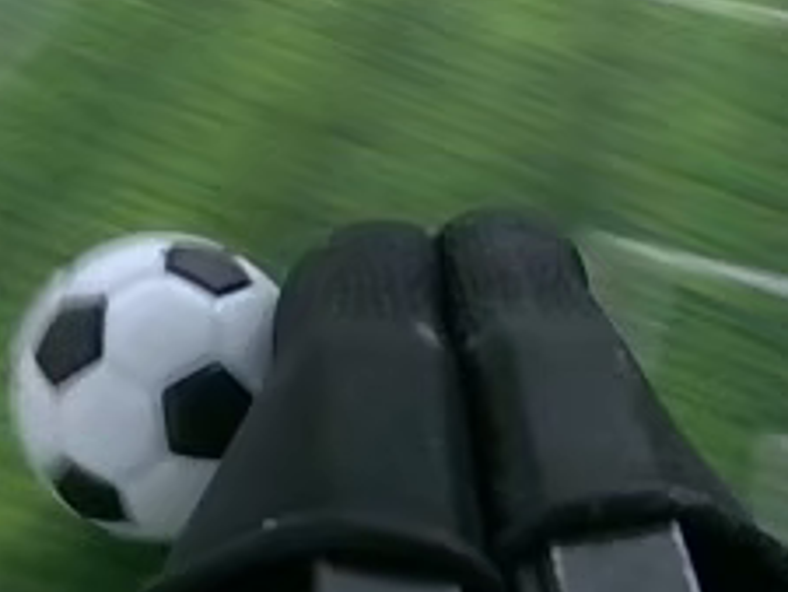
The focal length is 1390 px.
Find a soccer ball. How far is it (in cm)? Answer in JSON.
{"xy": [141, 348], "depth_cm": 10.0}
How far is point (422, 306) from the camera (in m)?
0.08
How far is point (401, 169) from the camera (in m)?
0.15
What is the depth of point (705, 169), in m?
0.15
